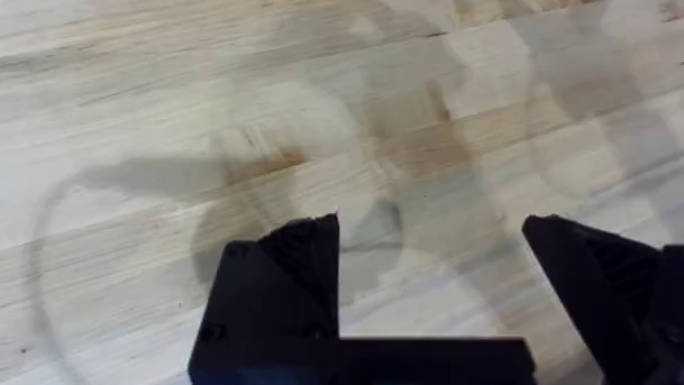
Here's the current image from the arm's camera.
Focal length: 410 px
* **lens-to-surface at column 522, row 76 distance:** 47 cm
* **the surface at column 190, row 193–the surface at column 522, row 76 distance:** 38 cm
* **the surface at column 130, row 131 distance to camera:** 33 cm
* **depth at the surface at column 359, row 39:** 40 cm
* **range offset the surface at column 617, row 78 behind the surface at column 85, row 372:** 20 cm
